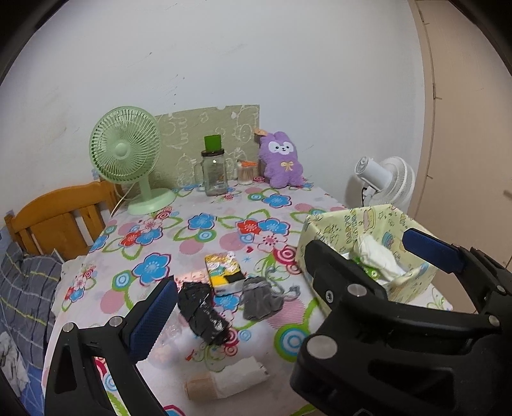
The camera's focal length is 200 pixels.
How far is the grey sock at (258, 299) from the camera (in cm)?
26.2
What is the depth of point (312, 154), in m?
0.773
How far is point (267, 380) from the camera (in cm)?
17.0
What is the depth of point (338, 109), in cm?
69.2
